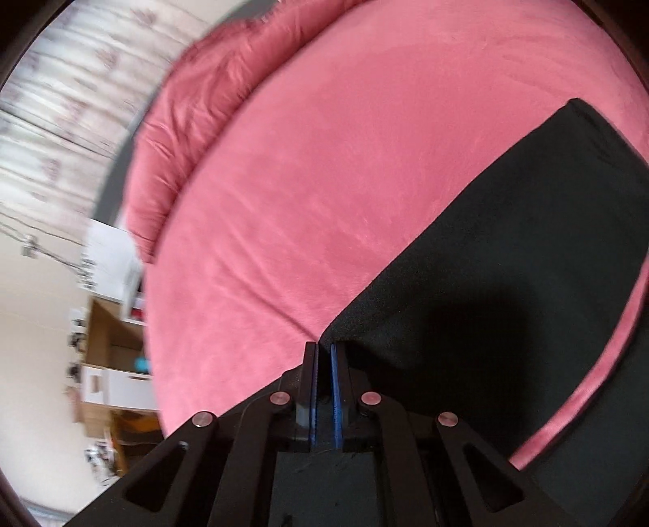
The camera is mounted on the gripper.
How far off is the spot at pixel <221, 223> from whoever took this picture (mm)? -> 465 mm
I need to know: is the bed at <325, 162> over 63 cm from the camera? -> No
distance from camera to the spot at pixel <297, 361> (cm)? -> 25.7 cm
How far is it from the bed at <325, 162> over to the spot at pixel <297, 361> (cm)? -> 26.1 cm
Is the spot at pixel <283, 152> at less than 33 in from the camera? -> Yes
